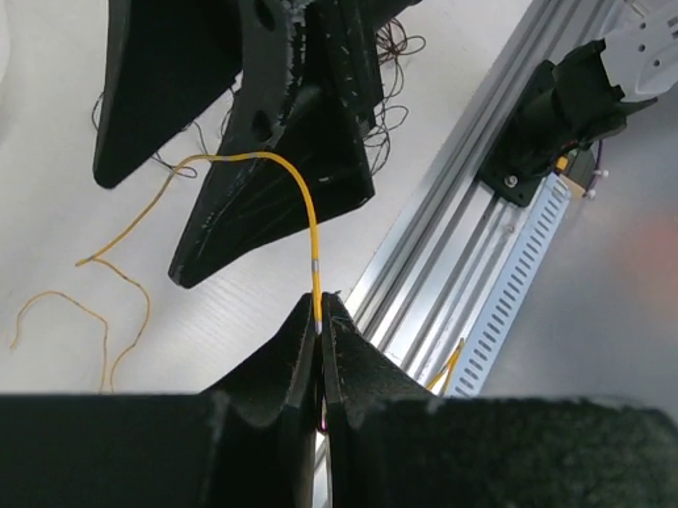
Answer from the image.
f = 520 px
Query: Tell me how far into the scene the spot at pixel (44, 251) sits, measured from the camera. (Unit: centimeters) Roughly is fine. Don't use digits.
Result: Forty-one centimetres
Query: In terms of distance from the camera, does the spot at pixel (342, 22) exceed the spot at pixel (275, 213)?
Result: No
Query: From where the camera sits, does the spot at pixel (209, 238) lie nearer than the spot at pixel (597, 397)?
Result: Yes
Query: The spot at pixel (325, 320) is it farther from camera than the spot at pixel (100, 211)?
Result: No
